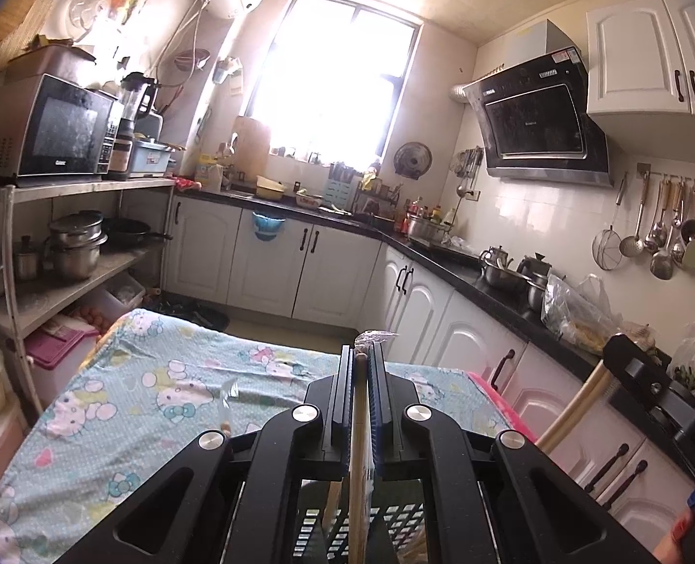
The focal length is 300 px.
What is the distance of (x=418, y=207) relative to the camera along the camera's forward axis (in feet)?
6.24

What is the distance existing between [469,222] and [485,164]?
42.3 cm

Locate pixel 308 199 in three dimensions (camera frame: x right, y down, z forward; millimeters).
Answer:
(-256, -543, 1919)

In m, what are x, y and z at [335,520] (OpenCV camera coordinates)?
(-0.010, 0.164, 0.159)

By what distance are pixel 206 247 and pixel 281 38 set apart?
1783 mm

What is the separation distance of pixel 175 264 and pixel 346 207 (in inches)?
48.40

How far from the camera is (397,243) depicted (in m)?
1.47

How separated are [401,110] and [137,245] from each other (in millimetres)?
2028

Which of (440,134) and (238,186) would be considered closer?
(238,186)

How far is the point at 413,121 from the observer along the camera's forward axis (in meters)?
2.07

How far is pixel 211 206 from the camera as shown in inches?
58.90

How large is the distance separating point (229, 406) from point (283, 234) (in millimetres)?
1328

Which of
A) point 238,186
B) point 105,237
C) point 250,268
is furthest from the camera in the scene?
point 238,186

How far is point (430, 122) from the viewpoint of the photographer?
2.08 m

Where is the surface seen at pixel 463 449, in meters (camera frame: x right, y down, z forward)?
(0.028, 0.041, 0.061)

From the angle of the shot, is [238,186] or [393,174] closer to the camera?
[238,186]

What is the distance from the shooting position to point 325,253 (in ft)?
5.57

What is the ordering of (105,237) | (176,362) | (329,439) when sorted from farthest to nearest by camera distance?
1. (105,237)
2. (176,362)
3. (329,439)

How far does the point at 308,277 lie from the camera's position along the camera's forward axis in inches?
67.95

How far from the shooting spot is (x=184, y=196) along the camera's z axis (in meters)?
1.44

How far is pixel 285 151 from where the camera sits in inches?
79.86

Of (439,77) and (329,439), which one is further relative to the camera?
(439,77)

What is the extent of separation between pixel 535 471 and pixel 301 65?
2.56 meters
